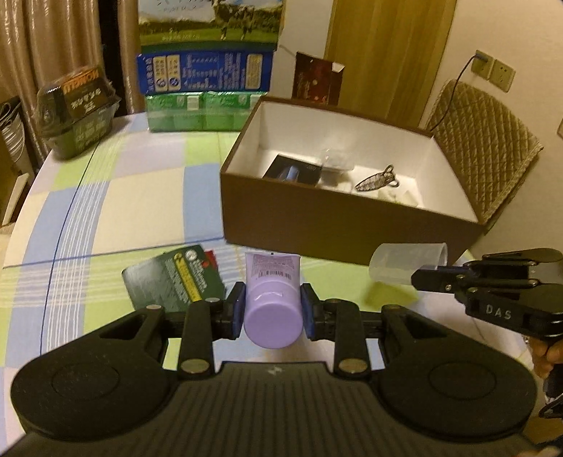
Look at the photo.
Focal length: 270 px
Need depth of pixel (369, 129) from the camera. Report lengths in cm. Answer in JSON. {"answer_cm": 45.0}
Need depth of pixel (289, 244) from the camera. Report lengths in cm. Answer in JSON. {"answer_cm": 34.4}
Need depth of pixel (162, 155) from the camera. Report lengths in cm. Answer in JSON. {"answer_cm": 47.7}
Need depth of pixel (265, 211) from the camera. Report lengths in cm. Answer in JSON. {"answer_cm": 30.6}
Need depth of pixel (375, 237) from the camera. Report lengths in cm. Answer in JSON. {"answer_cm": 31.3}
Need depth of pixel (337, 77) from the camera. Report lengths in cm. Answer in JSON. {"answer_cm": 55.2}
